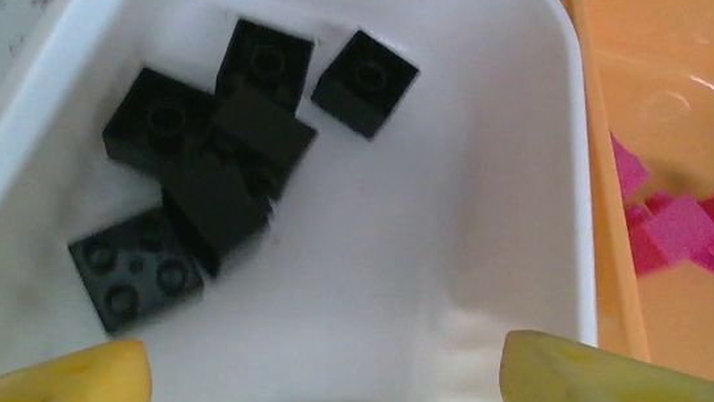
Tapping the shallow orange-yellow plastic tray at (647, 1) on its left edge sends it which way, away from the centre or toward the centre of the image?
away from the centre

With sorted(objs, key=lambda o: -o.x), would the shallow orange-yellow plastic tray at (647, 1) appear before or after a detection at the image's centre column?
before

